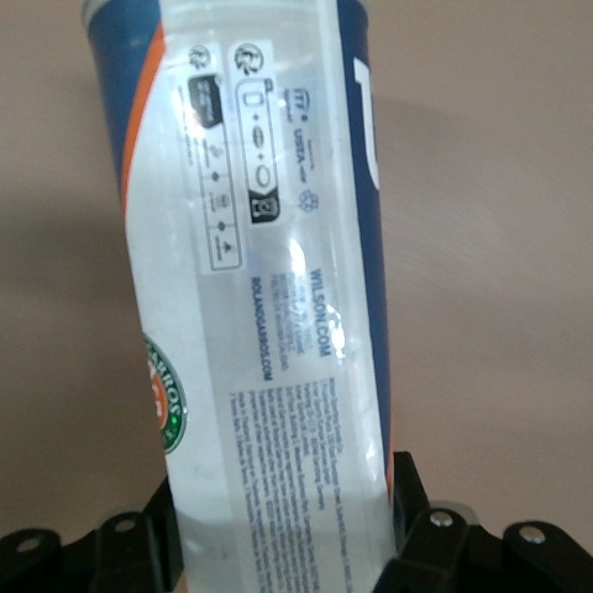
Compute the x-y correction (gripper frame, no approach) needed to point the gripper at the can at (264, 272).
It needs 0.3 cm to the left and 7.2 cm up.
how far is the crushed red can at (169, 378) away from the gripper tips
I don't see any crushed red can in this image.
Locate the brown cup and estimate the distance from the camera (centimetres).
I can't answer that: there isn't a brown cup in the photo.
